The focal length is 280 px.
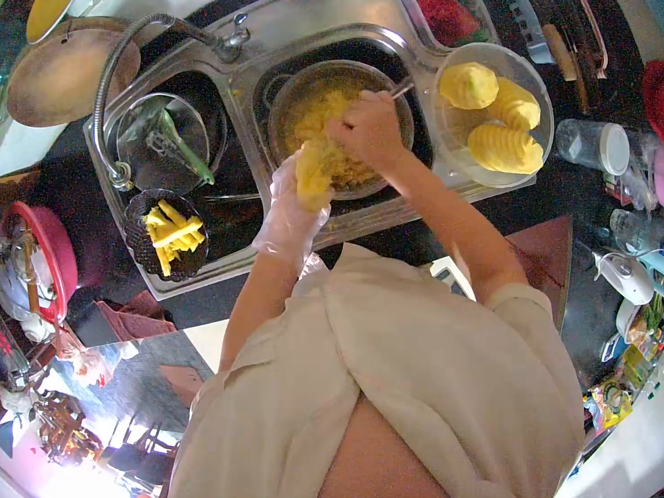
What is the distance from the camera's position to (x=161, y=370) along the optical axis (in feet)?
6.013

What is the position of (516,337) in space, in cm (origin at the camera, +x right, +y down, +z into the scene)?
(16.1, 7.6, 19.4)

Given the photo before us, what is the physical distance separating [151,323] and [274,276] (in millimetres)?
476

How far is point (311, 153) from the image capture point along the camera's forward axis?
0.384 meters

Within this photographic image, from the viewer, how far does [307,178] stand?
371 millimetres

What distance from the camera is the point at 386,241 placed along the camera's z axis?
0.499 meters

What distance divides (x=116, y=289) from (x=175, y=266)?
9.28 inches

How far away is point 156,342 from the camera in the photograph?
64.75 inches

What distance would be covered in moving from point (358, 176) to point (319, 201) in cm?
21.7

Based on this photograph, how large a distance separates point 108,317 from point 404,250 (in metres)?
0.808

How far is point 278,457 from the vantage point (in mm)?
154

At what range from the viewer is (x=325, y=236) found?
0.501 m

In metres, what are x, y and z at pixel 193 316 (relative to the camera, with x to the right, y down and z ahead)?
(-0.323, 0.159, 0.581)

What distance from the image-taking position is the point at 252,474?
0.473ft

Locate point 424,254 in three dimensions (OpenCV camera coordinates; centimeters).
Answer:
(16.8, 1.0, 48.9)

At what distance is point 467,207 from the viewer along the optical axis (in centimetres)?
35.6
